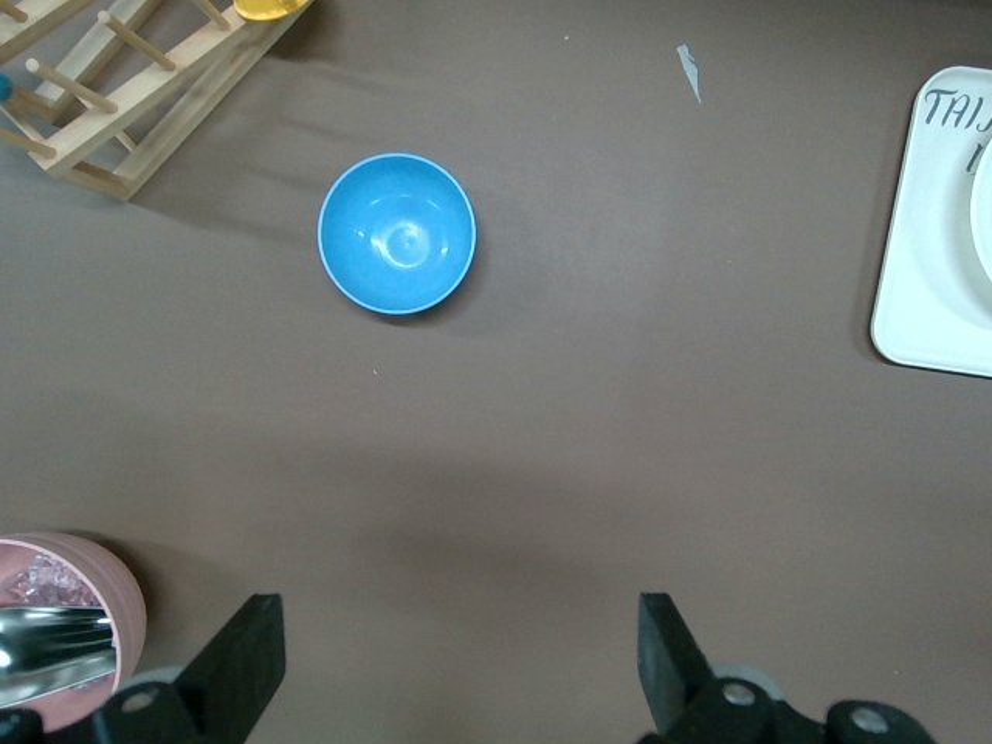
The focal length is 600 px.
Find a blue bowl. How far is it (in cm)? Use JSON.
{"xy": [397, 220], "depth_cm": 54.0}
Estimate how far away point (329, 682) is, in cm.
59.3
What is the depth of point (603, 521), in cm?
57.1
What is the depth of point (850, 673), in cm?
57.2
